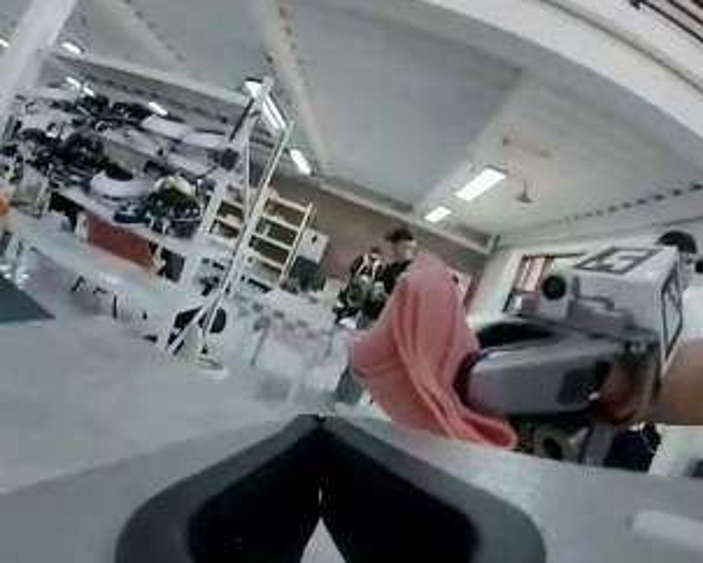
pixel <364, 226> distance from pixel <68, 431> (m)	4.45
camera-nearest of pixel <364, 226> and pixel <82, 96>	pixel <82, 96>
distance pixel <82, 96> to pixel <59, 63> (m)	0.57
